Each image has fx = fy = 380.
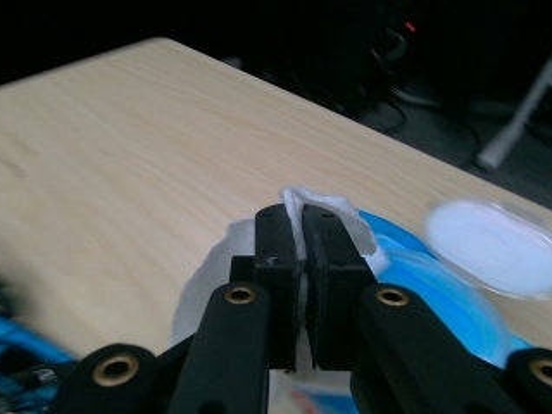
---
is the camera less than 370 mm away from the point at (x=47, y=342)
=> yes
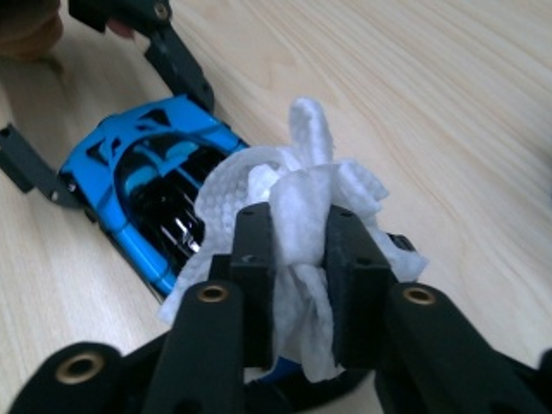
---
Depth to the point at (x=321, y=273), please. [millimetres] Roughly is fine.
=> 90
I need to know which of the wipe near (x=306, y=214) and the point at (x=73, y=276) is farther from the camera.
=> point at (x=73, y=276)
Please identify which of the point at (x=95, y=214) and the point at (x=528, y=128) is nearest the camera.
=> point at (x=95, y=214)
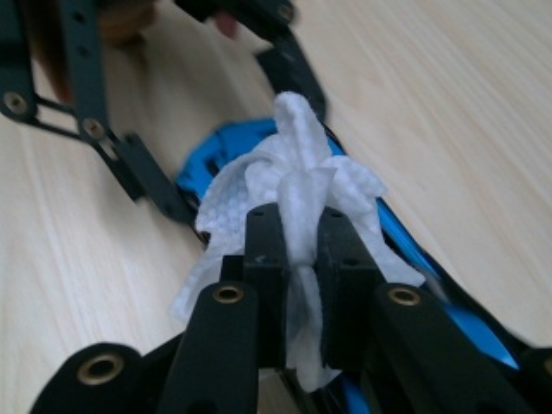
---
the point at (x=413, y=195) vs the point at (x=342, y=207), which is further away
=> point at (x=413, y=195)
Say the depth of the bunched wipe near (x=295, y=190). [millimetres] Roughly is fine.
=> 99
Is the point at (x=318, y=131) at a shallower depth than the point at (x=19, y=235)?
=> yes
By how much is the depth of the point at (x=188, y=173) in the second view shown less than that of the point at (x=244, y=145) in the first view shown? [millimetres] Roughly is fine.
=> 275
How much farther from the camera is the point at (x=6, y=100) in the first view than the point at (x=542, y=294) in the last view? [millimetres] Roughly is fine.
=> 294
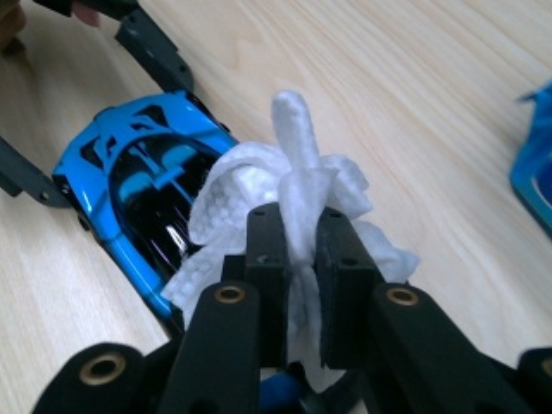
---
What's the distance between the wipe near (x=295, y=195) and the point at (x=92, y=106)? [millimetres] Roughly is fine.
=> 141
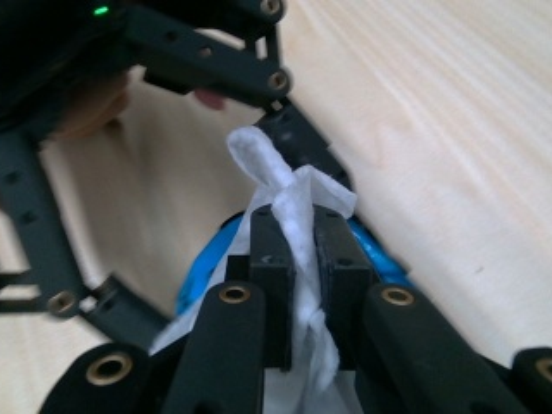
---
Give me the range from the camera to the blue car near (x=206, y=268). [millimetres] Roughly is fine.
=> 105
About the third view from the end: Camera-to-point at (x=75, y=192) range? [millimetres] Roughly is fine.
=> 158
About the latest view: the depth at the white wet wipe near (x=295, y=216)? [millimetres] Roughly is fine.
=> 93
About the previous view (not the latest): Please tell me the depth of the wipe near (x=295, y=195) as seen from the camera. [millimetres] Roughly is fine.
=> 98
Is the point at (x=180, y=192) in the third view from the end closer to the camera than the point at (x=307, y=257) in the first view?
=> no
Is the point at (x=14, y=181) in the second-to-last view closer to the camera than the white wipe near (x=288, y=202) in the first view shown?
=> no
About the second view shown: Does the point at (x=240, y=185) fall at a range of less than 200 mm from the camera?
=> yes
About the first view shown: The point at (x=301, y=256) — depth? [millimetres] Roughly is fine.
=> 89
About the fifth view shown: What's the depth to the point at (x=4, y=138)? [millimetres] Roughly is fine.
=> 91
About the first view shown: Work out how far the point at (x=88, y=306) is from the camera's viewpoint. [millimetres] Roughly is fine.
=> 267
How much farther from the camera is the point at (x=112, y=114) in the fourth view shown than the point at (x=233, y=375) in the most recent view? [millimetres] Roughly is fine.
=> 106
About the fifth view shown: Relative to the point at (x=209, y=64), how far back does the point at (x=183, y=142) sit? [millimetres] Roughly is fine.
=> 67
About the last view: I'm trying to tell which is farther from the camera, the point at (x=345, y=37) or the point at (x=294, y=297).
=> point at (x=345, y=37)
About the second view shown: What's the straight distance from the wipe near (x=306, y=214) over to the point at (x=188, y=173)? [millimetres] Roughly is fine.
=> 65
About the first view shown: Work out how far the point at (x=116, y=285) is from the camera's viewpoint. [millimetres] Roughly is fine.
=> 281
